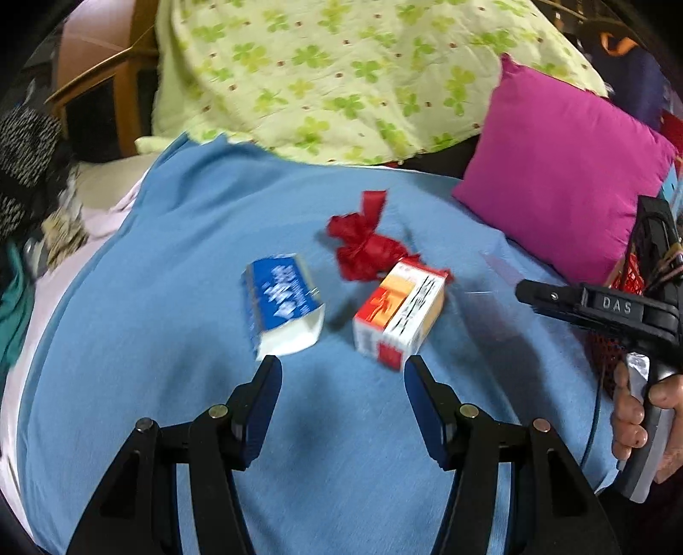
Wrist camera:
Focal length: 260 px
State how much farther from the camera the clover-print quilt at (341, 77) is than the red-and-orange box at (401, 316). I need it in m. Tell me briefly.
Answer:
Something like 0.450 m.
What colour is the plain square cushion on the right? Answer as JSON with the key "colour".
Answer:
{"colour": "magenta"}
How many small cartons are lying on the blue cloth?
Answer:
Two cartons
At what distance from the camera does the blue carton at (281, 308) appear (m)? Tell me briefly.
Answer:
Around 0.208 m.
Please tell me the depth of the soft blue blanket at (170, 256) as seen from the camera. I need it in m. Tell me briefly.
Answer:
Roughly 0.297 m.
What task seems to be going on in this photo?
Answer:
Someone seems to be using a hand-held gripper to pick up small items lying on a cloth-covered surface.
